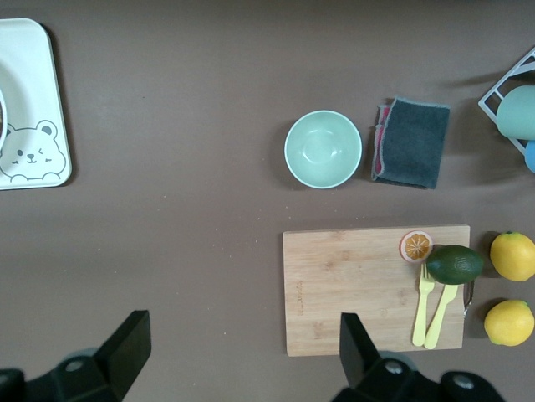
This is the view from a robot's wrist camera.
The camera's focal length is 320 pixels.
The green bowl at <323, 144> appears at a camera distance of 53.7 centimetres.
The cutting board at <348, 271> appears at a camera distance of 57.4 centimetres.
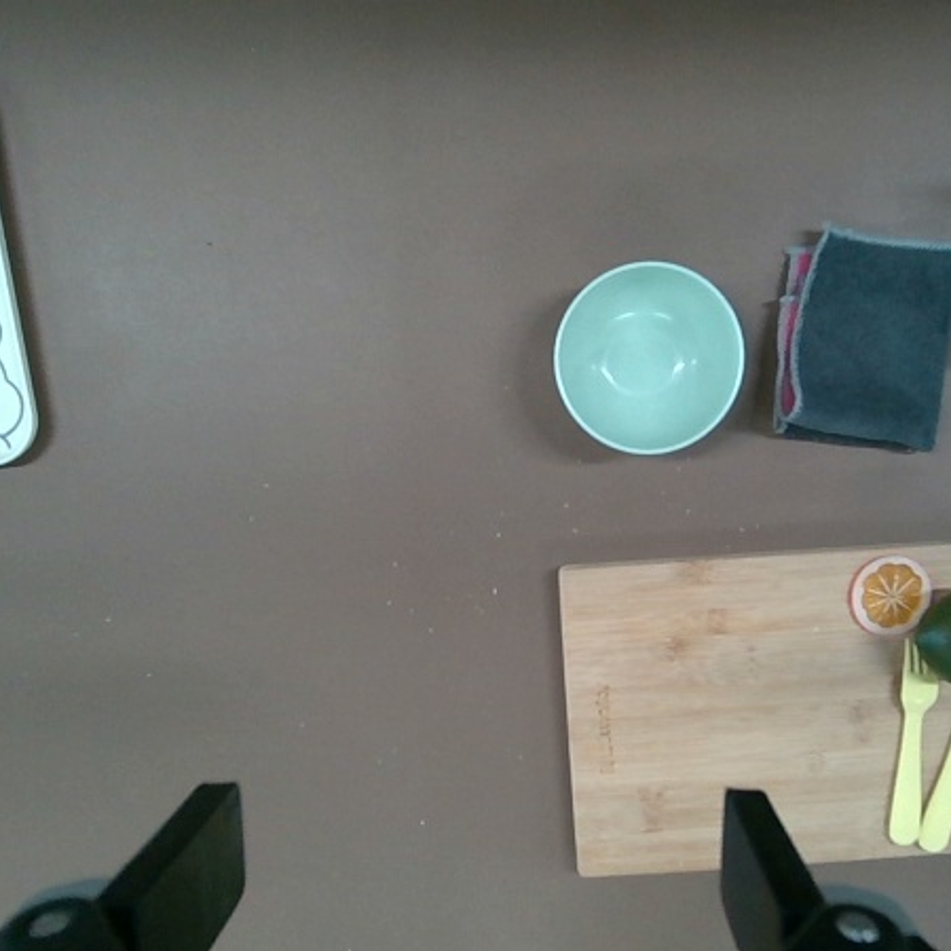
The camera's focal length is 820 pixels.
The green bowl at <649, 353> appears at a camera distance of 55.3 centimetres.
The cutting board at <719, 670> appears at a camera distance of 58.6 centimetres.
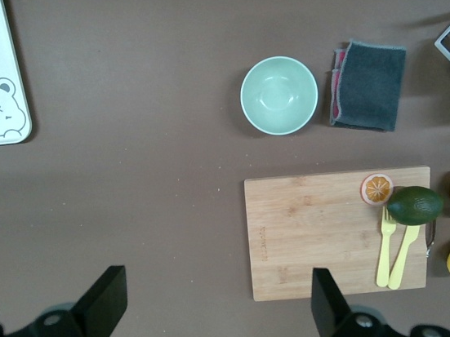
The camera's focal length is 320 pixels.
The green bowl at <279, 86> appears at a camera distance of 52.2 centimetres.
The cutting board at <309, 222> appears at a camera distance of 56.9 centimetres.
